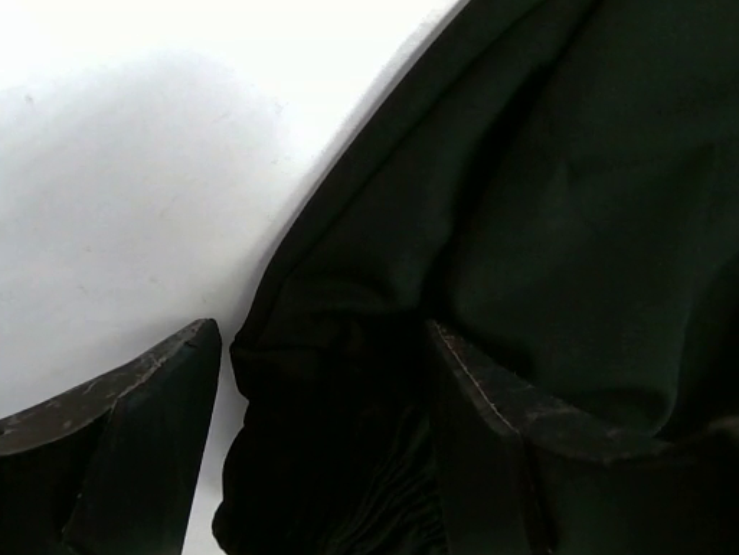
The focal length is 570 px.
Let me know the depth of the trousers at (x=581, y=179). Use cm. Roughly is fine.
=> Approximately 14 centimeters.
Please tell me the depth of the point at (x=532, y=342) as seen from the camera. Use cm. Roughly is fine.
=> Roughly 16 centimeters from the viewpoint.
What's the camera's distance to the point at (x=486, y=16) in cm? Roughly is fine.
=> 13 centimeters from the camera.
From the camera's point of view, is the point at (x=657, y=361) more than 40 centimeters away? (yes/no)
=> No.
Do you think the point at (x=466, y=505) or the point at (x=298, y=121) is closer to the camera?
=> The point at (x=466, y=505) is nearer.
